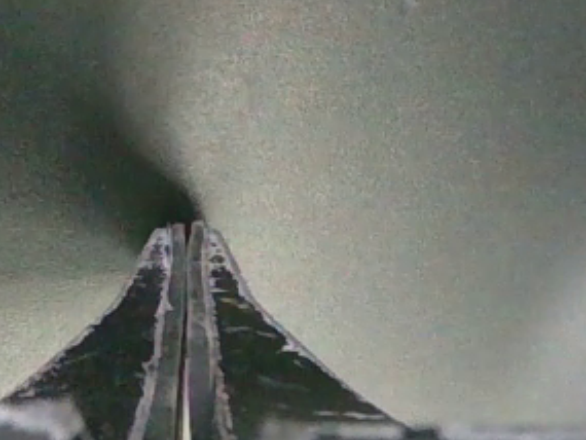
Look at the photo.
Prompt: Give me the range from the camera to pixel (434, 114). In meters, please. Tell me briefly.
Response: Relative to the camera, pixel (434, 114) sits at a depth of 0.160 meters.

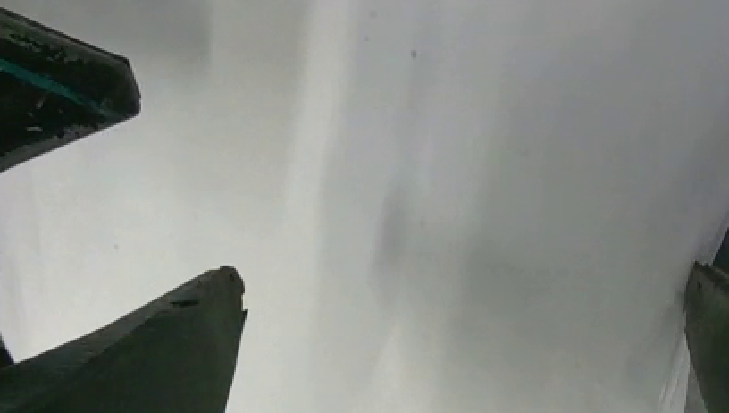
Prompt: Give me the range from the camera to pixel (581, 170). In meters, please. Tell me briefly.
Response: Relative to the camera, pixel (581, 170) sits at a depth of 0.153 meters.

